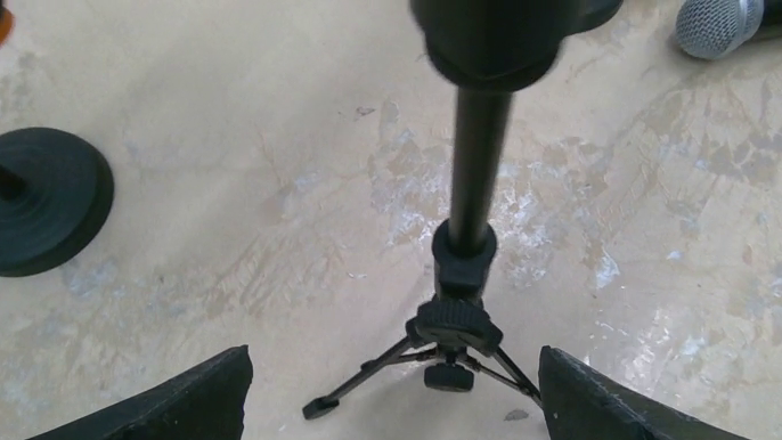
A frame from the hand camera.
gripper pushed 8 centimetres where it points... still short of the stand near <27, 190>? Yes
If I wanted my jaws lined up with the stand near <27, 190>, how far would I slide sideways, in centimeters? Round it. Reply in plain English. About 25 centimetres to the left.
